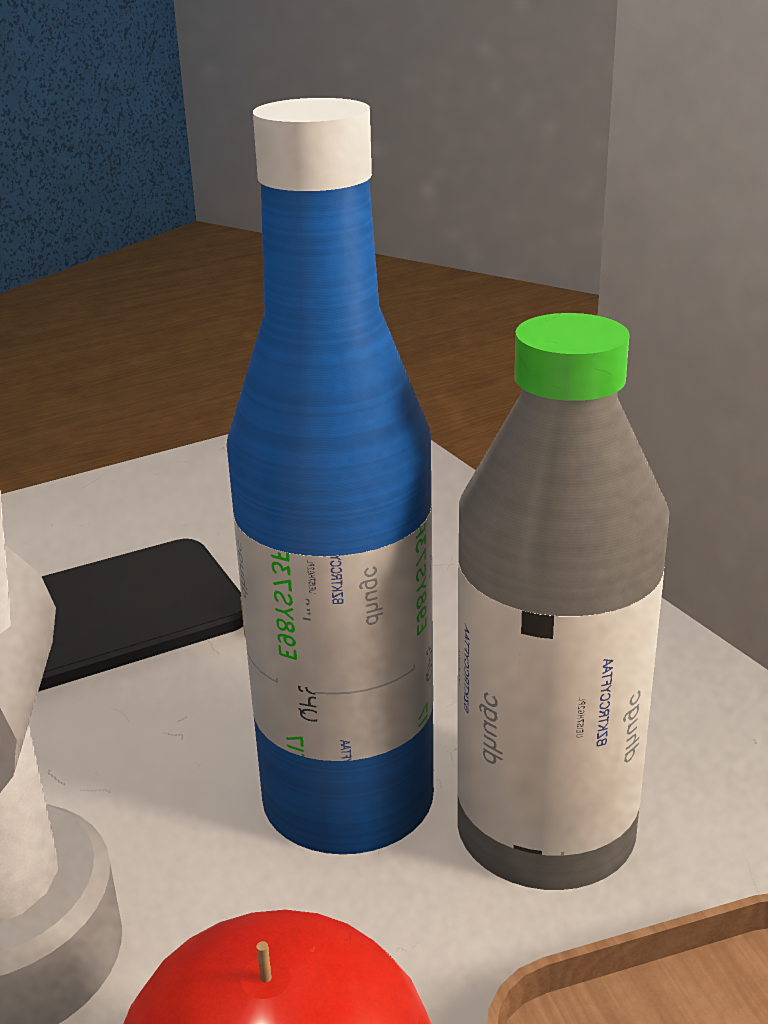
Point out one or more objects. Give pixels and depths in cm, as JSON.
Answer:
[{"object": "bottle", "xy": [332, 504], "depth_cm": 33.4}]

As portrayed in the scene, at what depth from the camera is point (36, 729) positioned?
1.506 ft

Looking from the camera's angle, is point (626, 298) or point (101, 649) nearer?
point (101, 649)

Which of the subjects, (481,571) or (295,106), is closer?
(295,106)

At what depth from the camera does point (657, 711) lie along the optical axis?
1.504 feet

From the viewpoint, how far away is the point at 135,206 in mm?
3816

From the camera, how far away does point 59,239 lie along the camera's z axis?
3.597m

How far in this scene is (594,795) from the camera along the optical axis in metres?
0.366

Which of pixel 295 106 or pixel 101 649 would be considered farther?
pixel 101 649

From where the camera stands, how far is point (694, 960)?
35.5 cm

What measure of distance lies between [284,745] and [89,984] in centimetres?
8.9

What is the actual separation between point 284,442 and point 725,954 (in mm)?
197

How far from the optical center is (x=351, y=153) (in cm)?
30.6

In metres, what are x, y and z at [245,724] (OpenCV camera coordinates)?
(-0.052, 0.080, 0.458)

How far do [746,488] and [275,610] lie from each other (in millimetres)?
444

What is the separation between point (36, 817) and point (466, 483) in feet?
1.096

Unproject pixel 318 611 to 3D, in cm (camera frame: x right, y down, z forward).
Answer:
(-1.9, 2.9, 35.2)

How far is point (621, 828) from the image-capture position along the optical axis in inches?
14.99
